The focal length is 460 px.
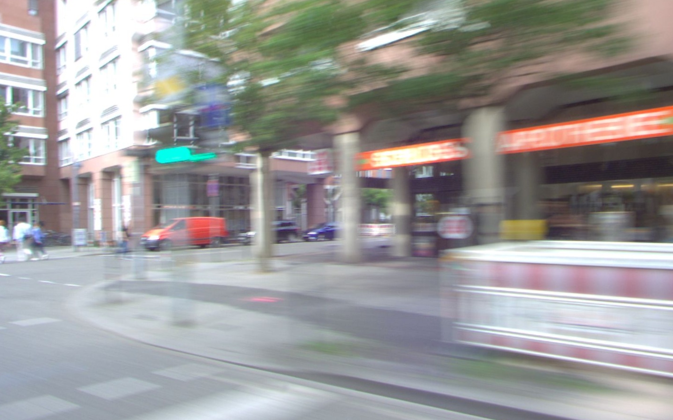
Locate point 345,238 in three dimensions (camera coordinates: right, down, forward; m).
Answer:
(0.32, 0.92, 15.39)

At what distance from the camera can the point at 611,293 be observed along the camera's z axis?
3968 millimetres

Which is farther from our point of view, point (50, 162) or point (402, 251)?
point (50, 162)

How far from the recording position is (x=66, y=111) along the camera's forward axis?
37320mm

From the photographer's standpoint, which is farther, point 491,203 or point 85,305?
point 491,203

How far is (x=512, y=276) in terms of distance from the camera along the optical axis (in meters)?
4.52

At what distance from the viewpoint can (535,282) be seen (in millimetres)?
4370

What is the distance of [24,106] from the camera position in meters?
32.4

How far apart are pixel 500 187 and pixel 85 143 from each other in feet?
103

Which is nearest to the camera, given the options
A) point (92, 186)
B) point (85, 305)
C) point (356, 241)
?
point (85, 305)

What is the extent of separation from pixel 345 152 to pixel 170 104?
889cm

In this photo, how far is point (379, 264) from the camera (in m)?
14.7

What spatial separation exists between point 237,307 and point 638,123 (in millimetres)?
8849

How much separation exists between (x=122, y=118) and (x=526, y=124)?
81.0 feet

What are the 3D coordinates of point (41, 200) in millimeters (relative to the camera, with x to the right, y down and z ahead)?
(-22986, -677, 36977)

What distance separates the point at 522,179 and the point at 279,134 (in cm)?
739

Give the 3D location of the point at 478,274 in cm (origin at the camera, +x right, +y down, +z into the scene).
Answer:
(140, 61, 449)

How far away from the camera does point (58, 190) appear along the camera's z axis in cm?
3783

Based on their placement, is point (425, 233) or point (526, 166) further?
point (425, 233)

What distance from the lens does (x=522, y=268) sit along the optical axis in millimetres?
4457

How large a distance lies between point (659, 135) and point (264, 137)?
8.28 m

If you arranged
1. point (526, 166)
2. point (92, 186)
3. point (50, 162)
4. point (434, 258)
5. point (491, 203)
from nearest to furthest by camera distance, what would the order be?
point (491, 203)
point (526, 166)
point (434, 258)
point (92, 186)
point (50, 162)

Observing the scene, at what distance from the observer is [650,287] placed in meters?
3.78
